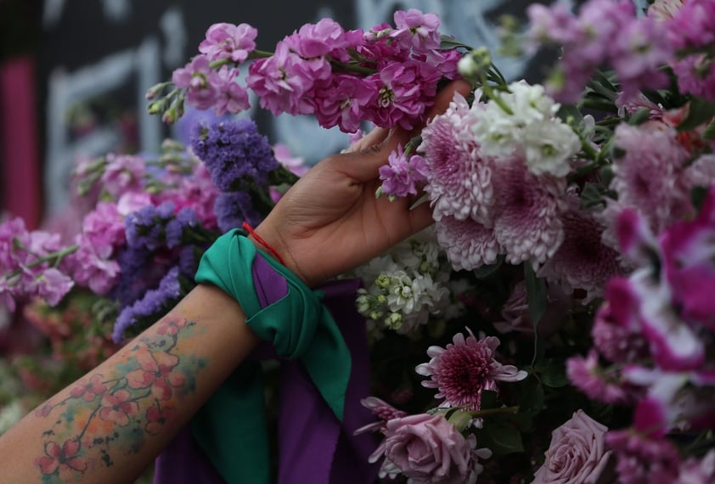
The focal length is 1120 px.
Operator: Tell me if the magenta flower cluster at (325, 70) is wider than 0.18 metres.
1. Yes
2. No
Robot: 2.
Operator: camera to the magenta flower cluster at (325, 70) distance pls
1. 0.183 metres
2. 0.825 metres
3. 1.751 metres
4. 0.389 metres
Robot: 2.
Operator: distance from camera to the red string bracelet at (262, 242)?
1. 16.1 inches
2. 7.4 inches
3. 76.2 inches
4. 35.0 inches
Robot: 4.
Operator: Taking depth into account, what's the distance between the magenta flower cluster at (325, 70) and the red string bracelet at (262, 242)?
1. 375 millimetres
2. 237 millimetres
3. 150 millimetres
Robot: 3.
